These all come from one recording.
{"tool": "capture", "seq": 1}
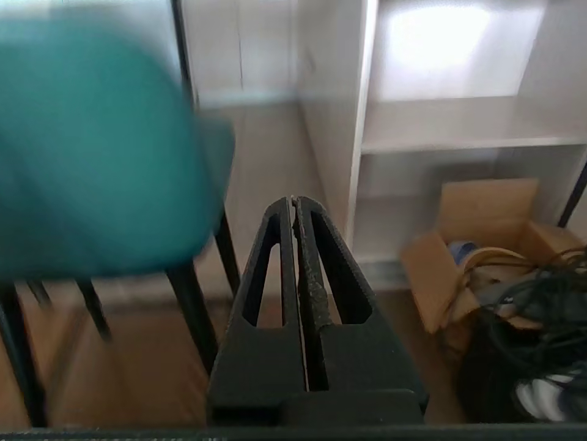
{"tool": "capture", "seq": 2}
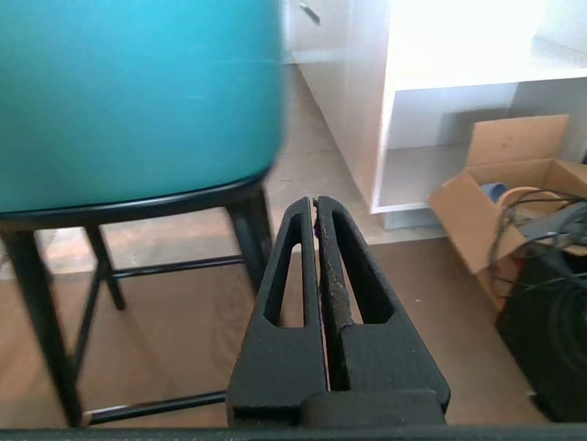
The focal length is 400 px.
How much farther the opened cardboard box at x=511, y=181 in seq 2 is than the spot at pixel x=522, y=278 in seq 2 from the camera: 27 centimetres.
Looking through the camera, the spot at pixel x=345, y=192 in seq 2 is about 134 centimetres away.
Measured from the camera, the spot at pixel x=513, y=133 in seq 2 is 98 centimetres away.
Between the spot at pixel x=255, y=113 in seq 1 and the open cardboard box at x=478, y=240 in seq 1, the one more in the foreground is the open cardboard box at x=478, y=240 in seq 1.
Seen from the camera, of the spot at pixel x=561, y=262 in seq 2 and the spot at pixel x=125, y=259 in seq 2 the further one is the spot at pixel x=125, y=259 in seq 2.
